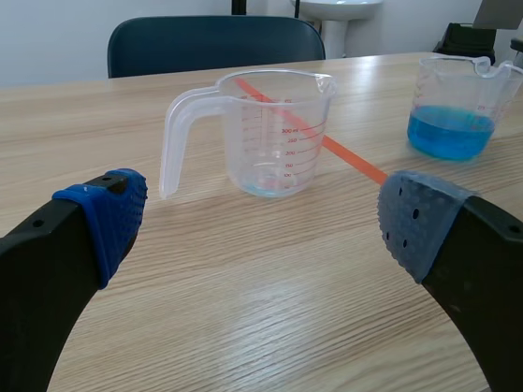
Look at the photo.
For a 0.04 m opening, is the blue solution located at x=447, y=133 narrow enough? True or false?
False.
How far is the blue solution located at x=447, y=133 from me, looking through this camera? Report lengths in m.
0.362 m.
